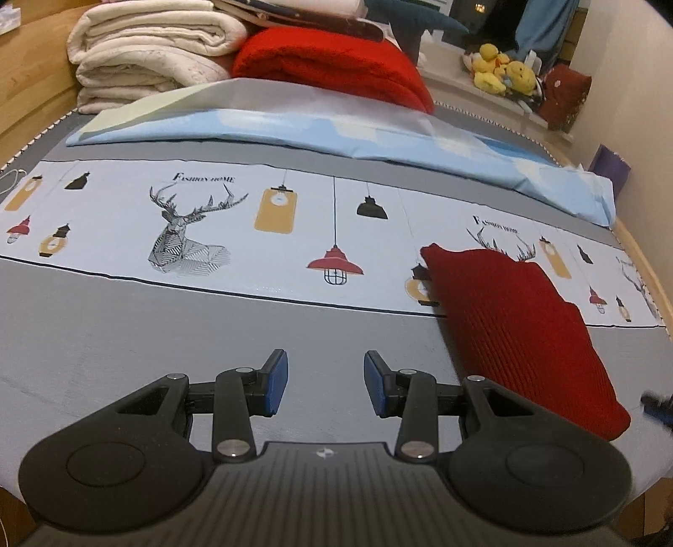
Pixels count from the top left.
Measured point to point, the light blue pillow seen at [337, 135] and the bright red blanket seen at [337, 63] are 21 cm apart.
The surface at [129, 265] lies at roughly 40 cm from the camera.
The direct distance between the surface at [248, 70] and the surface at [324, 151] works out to 33 cm.
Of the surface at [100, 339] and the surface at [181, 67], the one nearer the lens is the surface at [100, 339].
